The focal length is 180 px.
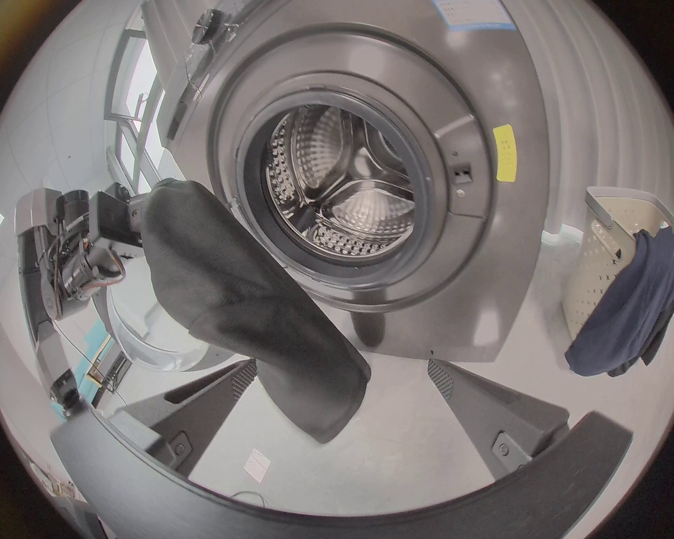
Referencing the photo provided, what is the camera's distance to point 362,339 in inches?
18.90

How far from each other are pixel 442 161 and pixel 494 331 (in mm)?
312

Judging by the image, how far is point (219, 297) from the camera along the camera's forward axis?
0.115m

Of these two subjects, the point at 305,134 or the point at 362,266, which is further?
the point at 305,134

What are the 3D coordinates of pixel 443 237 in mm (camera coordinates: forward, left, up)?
(208, -133, 40)

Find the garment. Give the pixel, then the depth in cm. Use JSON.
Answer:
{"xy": [231, 281], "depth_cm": 12.3}

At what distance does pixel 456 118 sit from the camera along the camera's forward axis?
0.118m

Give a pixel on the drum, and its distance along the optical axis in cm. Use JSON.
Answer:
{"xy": [344, 190], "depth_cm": 52.9}

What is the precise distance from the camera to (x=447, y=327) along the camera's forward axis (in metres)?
0.307

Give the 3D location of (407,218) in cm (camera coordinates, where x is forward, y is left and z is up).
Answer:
(50.9, -20.8, 15.2)

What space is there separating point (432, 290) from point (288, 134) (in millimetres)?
526

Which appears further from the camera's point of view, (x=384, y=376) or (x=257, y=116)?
(x=384, y=376)

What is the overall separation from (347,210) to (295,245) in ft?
0.860

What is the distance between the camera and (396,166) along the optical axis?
1.346 feet

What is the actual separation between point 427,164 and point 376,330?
1.178 feet

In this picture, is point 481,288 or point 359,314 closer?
point 481,288

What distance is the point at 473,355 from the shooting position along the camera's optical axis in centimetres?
33.9

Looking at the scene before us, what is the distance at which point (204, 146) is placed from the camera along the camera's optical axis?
0.239 m

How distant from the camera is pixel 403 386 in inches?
16.41
